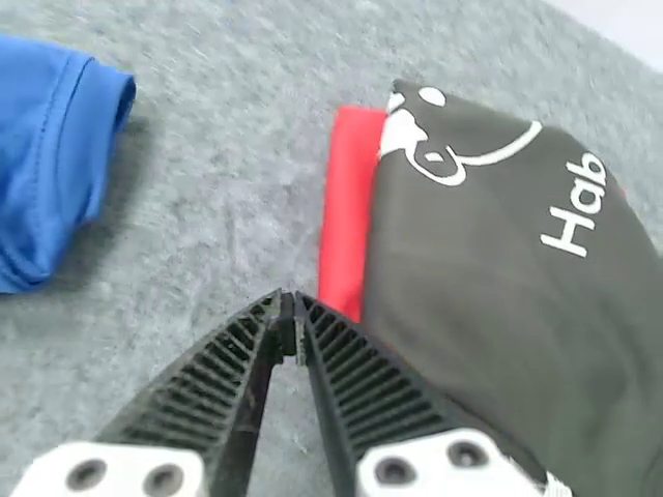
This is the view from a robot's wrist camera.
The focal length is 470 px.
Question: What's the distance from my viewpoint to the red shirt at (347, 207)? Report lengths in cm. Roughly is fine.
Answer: Roughly 21 centimetres from the viewpoint.

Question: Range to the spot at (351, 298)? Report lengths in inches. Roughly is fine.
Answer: It's about 7 inches away.

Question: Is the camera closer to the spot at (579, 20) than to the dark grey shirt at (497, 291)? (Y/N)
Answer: N

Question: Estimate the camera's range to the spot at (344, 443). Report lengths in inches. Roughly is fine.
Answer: Depth: 3 inches.

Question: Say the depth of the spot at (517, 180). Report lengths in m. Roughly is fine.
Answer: I'd estimate 0.21 metres.

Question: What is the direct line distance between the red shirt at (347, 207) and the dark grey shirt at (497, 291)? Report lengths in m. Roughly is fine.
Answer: Just about 0.07 metres.

